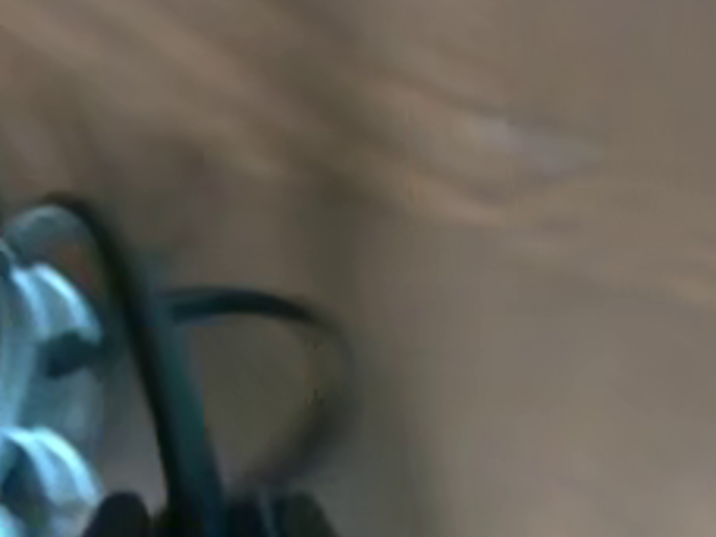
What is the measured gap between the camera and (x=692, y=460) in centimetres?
74.0

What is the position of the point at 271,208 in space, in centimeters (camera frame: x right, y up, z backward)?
(-2.9, 1.9, -32.9)

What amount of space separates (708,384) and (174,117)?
1.810 ft

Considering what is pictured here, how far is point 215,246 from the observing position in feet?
1.02

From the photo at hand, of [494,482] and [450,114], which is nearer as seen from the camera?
[450,114]

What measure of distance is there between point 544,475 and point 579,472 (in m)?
0.05

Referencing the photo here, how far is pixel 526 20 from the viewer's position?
44.0cm

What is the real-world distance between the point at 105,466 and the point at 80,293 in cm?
5.1

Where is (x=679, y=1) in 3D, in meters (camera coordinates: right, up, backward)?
(0.172, 0.146, -0.573)

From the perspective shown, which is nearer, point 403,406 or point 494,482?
point 403,406

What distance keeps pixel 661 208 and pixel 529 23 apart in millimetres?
201

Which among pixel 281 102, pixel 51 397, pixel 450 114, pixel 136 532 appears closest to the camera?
pixel 136 532

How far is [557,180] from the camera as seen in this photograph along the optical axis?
1.609 ft

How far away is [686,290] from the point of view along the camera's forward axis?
2.179 feet

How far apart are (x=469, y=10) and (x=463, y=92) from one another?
0.104ft

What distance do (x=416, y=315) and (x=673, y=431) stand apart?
1.138 feet

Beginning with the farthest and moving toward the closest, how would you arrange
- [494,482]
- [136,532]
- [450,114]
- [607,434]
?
1. [607,434]
2. [494,482]
3. [450,114]
4. [136,532]

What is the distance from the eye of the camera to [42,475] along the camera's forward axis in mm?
251

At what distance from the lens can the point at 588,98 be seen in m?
0.50

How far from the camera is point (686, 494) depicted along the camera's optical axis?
74.8cm

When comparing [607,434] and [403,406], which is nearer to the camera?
[403,406]

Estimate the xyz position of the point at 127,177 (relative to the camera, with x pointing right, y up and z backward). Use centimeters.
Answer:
(-6.4, 2.5, -27.6)

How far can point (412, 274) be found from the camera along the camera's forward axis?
40.6cm
